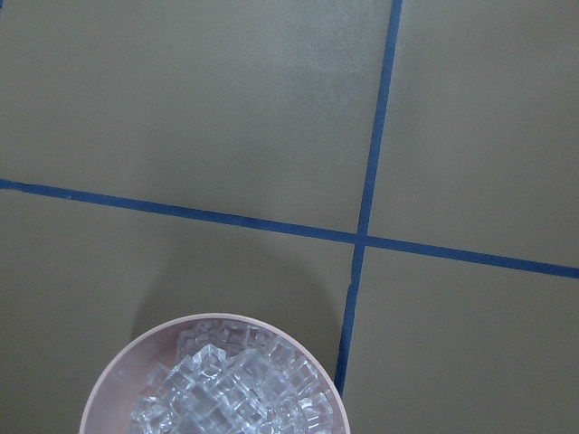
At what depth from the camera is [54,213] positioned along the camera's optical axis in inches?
16.29

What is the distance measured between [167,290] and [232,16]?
281 mm

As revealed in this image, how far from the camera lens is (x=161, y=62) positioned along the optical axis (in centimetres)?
42.0

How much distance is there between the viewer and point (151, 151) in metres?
0.416

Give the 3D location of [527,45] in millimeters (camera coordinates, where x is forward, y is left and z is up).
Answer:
(414, -235, 169)

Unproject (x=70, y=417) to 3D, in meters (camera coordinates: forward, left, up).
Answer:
(0.403, 0.213, -0.195)

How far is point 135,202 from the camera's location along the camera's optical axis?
0.413 meters

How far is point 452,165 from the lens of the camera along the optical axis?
0.409 m

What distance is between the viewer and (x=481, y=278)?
0.403 m

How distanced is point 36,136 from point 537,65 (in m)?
0.504

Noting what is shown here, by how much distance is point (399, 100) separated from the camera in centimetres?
41.4

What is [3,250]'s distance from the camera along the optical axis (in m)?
0.413

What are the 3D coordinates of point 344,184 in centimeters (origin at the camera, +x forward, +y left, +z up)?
(41.0, -5.3, 3.0)

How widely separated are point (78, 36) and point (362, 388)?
0.449 metres

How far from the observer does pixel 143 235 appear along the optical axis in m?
0.411

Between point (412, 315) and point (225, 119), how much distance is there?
0.264 metres

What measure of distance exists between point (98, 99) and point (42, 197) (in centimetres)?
11.2

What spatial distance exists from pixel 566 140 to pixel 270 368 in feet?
1.166
